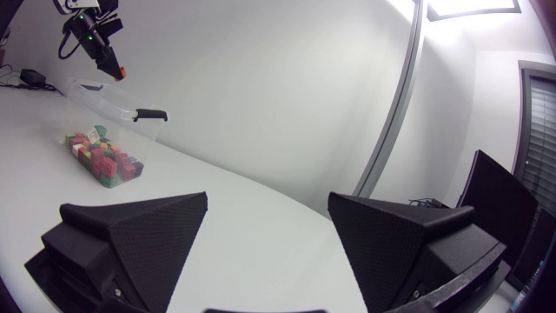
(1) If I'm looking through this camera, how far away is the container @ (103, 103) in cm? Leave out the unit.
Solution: 26
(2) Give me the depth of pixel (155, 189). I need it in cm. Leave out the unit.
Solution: 41
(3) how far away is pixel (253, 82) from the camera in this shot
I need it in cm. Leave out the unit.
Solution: 75
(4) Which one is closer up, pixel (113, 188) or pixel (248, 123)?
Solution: pixel (113, 188)
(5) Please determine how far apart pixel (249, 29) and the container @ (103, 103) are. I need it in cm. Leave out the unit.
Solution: 63
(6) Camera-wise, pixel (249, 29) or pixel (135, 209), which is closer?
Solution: pixel (135, 209)
